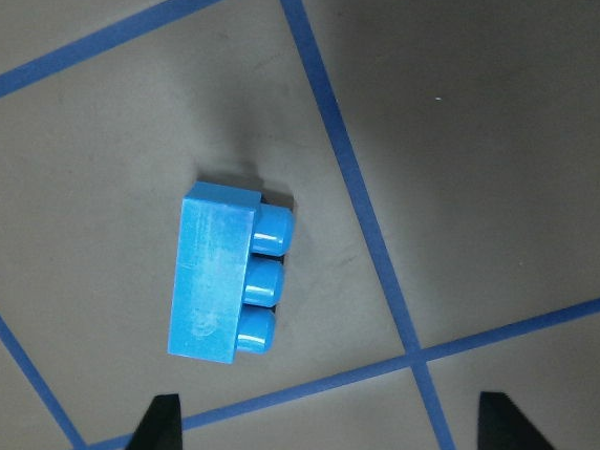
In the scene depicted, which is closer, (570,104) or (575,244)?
(570,104)

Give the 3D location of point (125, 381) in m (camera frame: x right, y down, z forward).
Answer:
(-0.105, 0.094, 0.290)

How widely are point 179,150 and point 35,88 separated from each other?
7.4 cm

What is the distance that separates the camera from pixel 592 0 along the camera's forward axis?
0.701 feet

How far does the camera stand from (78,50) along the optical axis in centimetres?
22.4

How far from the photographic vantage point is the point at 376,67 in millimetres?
226

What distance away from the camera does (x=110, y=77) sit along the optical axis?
229 millimetres

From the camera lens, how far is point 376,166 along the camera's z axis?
0.243 meters

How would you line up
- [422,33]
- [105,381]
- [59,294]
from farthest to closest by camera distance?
[105,381] → [59,294] → [422,33]

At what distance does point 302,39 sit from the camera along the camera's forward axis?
22.2 centimetres

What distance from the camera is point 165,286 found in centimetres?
26.7

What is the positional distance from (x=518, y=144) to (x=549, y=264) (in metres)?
0.070

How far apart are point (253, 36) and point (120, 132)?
3.17 inches

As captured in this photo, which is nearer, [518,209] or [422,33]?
[422,33]

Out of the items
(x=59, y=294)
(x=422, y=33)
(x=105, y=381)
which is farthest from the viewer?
(x=105, y=381)

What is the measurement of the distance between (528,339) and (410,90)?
0.157 m

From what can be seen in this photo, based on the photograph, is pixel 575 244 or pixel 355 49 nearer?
pixel 355 49

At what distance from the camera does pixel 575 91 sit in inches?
8.97

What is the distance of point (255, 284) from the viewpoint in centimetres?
23.3

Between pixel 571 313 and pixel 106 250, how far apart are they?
25.6 centimetres

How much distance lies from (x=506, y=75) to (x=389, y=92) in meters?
0.054

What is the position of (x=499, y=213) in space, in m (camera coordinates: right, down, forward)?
(0.103, -0.006, 0.251)

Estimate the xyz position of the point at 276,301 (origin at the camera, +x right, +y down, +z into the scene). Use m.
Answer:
(-0.012, 0.038, 0.240)
